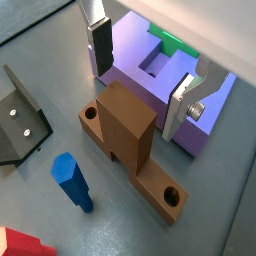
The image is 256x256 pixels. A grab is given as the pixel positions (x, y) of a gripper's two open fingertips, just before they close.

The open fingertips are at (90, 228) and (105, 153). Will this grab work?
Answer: No

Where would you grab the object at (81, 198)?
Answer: [[56, 204], [90, 165]]

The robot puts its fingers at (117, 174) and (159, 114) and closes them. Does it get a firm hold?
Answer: Yes

